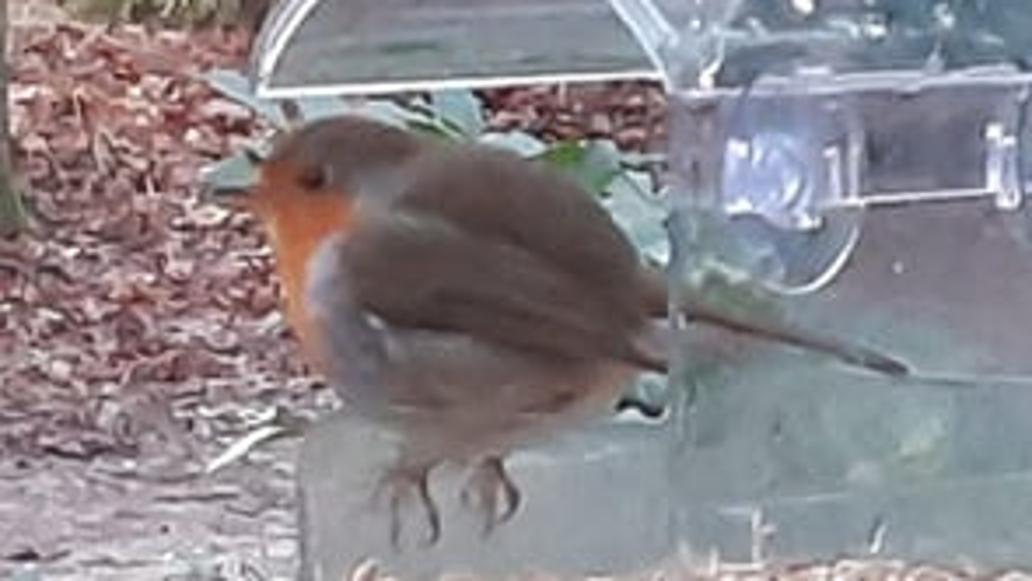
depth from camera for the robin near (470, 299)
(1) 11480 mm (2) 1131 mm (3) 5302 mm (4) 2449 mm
2
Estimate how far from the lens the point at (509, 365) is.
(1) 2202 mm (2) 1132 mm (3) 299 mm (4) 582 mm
2
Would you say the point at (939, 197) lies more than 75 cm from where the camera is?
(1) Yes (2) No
1
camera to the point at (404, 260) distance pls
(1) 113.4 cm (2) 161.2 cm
1
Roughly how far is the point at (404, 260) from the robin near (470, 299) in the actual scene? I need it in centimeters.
1.5 cm.
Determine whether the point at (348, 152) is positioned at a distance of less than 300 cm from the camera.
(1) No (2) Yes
2
